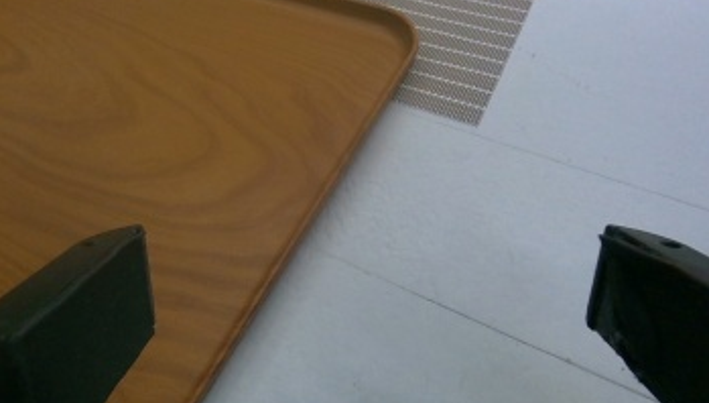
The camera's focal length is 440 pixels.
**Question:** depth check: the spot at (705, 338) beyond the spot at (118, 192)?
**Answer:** No.

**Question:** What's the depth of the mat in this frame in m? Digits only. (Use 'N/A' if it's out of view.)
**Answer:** 0.268

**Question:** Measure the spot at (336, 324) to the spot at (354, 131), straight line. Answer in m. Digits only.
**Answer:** 0.099

